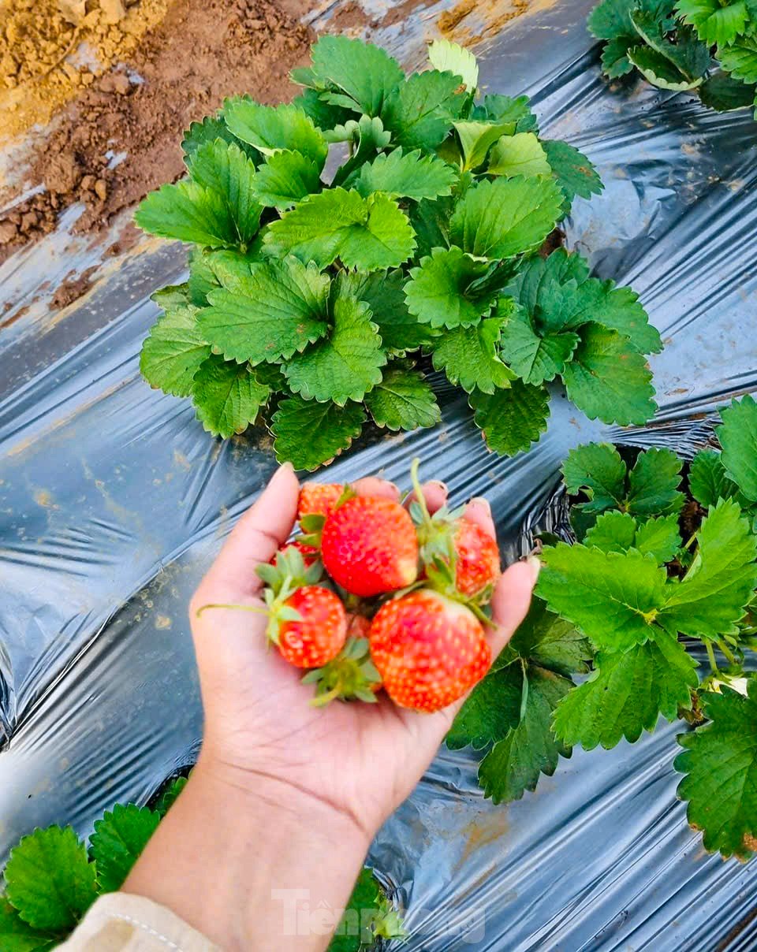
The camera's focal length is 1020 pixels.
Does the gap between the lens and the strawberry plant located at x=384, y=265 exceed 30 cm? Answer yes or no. yes
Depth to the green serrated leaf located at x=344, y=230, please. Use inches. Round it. about 22 in
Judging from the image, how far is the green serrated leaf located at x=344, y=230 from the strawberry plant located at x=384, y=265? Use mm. about 40 mm
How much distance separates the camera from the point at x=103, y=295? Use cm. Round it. about 73 cm
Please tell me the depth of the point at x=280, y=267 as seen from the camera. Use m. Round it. about 0.57 m
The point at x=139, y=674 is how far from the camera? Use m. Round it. about 0.63 m
